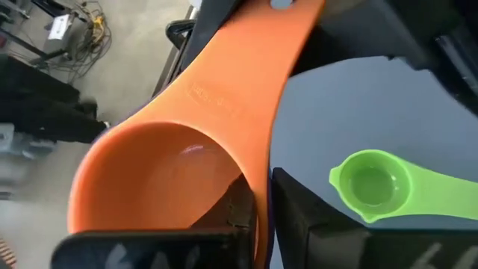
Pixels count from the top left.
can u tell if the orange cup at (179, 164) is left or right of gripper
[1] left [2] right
1
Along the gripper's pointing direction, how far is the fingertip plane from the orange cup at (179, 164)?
1.2 centimeters
